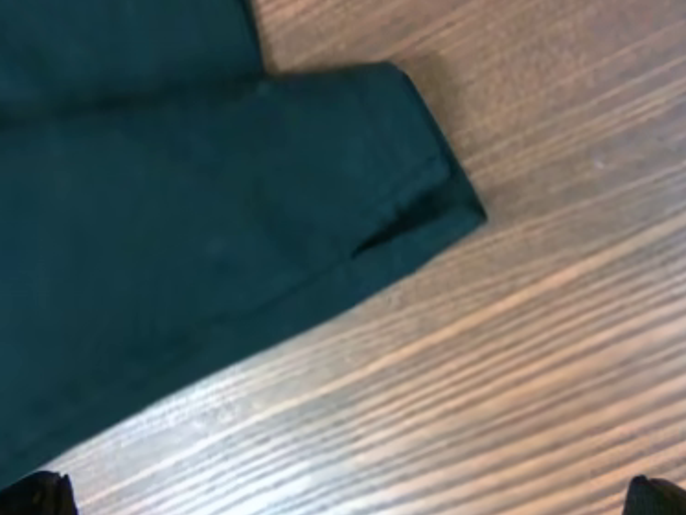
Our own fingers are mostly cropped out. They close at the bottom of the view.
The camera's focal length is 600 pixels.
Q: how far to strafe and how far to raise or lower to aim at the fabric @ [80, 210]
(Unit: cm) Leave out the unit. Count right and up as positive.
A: (-10.5, 0.2)
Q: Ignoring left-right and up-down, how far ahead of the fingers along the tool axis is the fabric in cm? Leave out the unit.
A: 14.8
